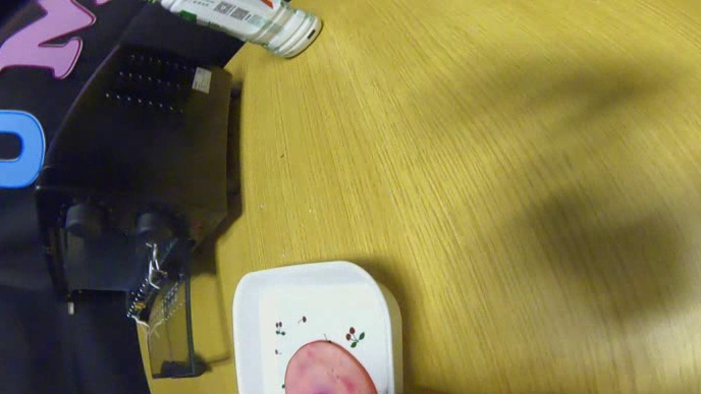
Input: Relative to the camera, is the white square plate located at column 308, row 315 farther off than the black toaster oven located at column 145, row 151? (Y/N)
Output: N
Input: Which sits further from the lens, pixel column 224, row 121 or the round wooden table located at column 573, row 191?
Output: pixel column 224, row 121
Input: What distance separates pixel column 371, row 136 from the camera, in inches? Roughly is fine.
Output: 8
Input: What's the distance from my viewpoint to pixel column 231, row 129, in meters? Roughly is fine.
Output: 0.38
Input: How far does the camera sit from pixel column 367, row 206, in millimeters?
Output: 200
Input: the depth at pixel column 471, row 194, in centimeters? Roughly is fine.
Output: 15
